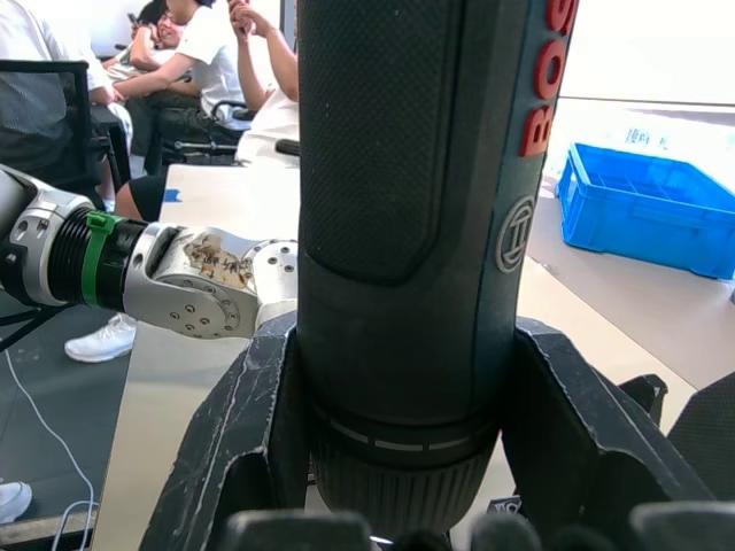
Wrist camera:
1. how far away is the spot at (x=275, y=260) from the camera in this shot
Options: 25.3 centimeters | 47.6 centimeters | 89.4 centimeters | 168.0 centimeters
25.3 centimeters
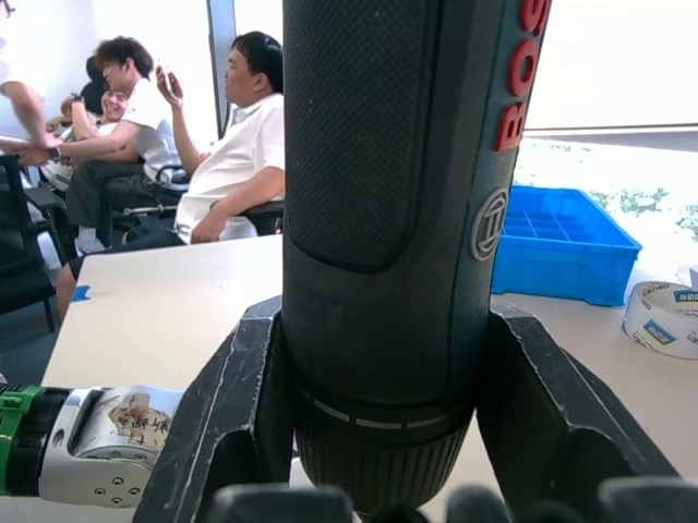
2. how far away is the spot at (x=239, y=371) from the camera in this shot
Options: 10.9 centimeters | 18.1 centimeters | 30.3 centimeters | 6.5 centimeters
6.5 centimeters
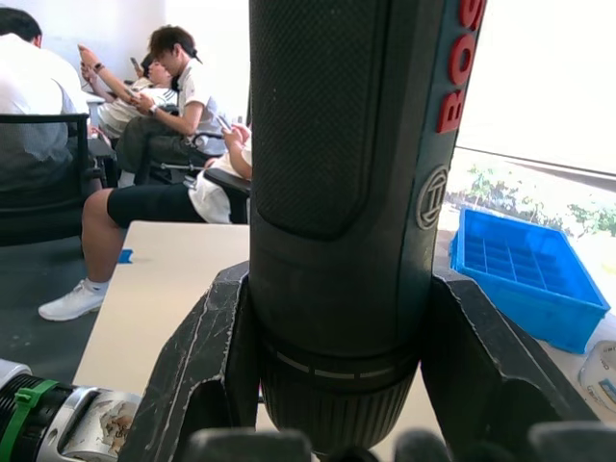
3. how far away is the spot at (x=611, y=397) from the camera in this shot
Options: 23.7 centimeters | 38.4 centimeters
38.4 centimeters
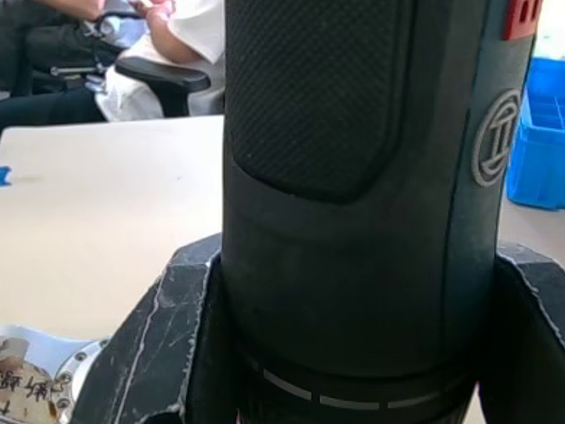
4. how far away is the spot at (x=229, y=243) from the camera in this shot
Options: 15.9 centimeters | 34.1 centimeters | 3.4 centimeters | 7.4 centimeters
7.4 centimeters
